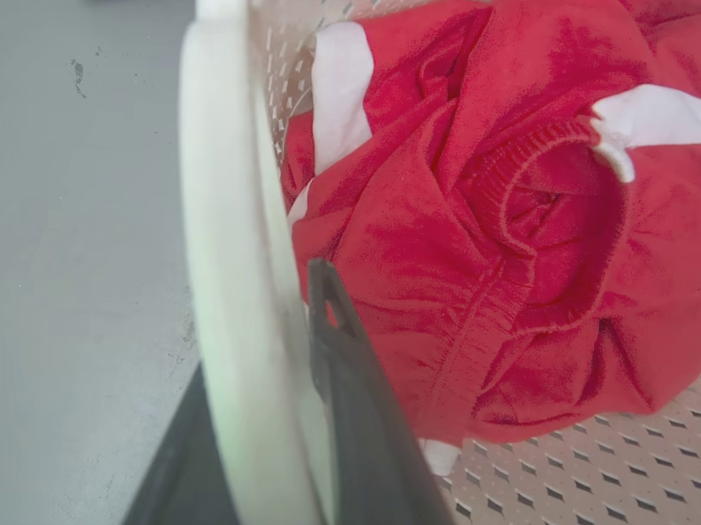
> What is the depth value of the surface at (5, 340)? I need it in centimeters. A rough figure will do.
Around 40 cm
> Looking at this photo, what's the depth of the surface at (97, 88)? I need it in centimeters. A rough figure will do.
Around 42 cm
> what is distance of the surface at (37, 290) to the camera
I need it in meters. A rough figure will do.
Around 0.41 m
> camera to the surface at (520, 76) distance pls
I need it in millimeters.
Around 186 mm
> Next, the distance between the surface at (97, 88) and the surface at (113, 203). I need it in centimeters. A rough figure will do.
Around 12 cm
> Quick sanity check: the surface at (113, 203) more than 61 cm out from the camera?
No
